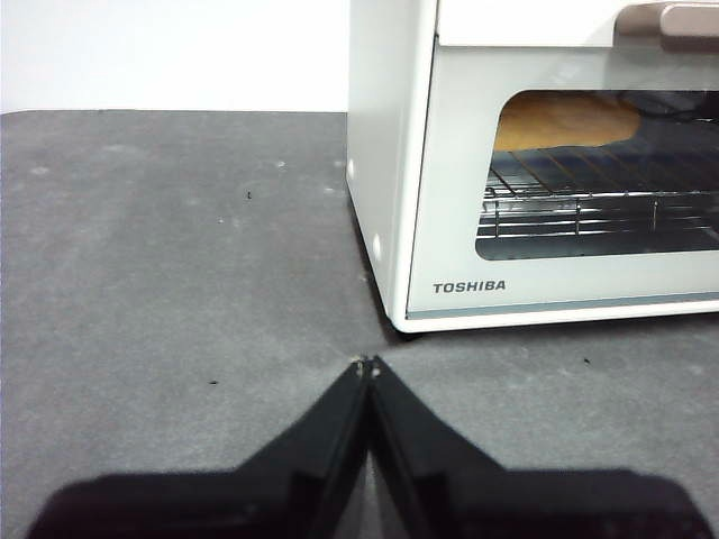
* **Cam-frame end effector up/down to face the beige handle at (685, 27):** up
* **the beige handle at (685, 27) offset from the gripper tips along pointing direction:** 98 mm
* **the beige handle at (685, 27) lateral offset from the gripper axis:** 114 mm to the right
